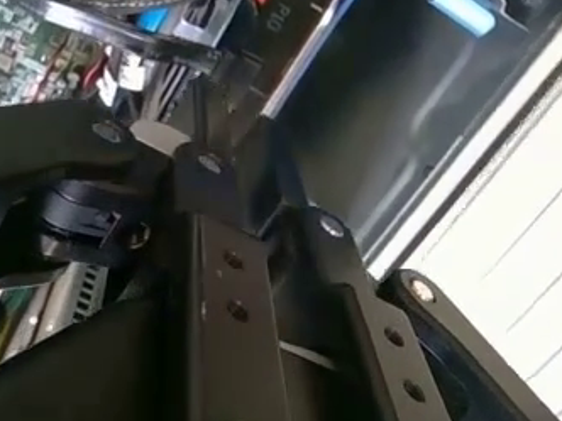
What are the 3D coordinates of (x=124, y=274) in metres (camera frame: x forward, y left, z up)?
(0.113, 0.027, -0.011)

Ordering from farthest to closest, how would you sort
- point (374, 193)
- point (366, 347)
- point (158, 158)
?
point (374, 193), point (158, 158), point (366, 347)

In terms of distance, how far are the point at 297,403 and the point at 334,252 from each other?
0.035 metres

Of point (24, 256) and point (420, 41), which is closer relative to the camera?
point (24, 256)

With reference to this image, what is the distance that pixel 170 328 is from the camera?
0.278ft

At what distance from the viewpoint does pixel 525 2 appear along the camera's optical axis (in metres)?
0.171

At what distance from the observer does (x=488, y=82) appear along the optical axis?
184 mm

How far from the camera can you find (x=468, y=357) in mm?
111

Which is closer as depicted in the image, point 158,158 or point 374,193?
point 158,158

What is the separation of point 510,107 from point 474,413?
0.301 ft

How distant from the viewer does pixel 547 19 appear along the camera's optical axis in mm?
167

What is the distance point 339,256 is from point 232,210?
21 millimetres

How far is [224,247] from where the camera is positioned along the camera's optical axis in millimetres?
95

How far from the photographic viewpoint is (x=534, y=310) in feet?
1.397

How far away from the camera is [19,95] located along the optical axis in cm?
30.9

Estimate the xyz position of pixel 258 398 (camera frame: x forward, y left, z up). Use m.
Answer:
(0.074, 0.003, -0.020)

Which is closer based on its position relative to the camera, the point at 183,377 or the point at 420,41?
the point at 183,377

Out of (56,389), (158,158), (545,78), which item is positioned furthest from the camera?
(545,78)

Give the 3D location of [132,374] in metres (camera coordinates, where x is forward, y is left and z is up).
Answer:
(0.079, 0.017, -0.019)

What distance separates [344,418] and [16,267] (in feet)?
0.174

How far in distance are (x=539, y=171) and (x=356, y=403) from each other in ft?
1.048

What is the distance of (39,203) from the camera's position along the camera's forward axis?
99mm

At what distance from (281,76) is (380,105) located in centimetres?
7.3
